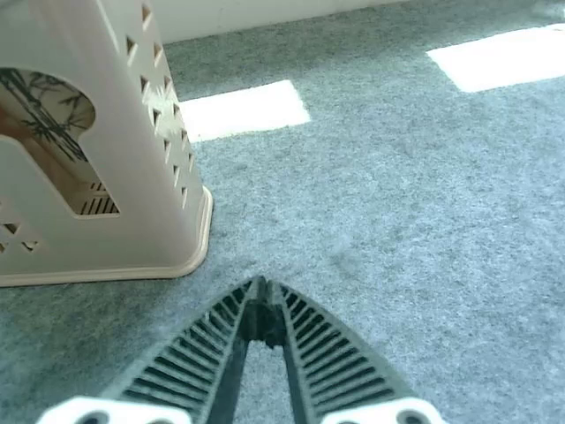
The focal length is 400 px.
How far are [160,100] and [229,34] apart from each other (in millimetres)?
280

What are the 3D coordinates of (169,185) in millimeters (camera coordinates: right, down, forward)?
(-61, -14, 198)

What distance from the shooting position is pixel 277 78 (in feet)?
1.204

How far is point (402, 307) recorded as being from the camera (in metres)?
0.215

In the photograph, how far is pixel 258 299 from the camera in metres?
0.119

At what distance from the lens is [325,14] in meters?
0.448

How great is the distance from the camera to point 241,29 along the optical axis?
1.420ft

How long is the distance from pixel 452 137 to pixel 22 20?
27.5cm

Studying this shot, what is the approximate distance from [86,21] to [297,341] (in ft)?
0.381

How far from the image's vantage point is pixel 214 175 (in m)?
0.287

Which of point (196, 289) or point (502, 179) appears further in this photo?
point (502, 179)

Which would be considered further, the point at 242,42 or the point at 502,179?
the point at 242,42

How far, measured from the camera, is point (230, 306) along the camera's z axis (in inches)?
4.61

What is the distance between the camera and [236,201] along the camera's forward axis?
0.269 m

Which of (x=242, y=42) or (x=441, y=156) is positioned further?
(x=242, y=42)

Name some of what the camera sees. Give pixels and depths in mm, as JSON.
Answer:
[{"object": "cream perforated basket", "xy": [98, 203], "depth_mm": 187}]

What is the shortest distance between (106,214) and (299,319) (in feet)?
0.411

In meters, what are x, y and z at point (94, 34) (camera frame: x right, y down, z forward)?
(-0.064, -0.058, 0.129)
